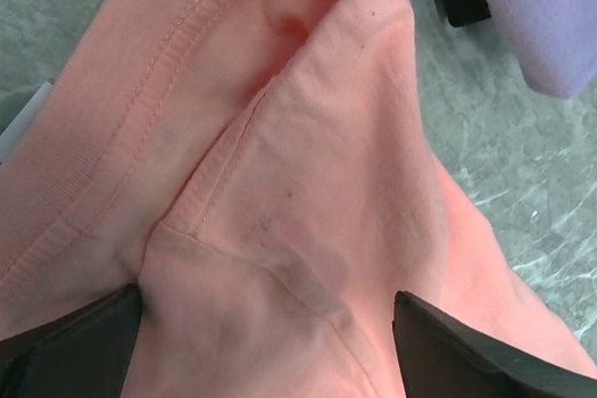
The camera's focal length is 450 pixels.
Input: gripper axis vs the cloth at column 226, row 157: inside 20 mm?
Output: No.
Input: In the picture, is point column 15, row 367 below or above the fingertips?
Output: In the picture, point column 15, row 367 is below the fingertips.
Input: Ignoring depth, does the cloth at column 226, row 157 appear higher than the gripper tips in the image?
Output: Yes.
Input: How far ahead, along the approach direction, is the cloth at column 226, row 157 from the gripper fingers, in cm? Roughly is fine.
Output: I'd say 3 cm.
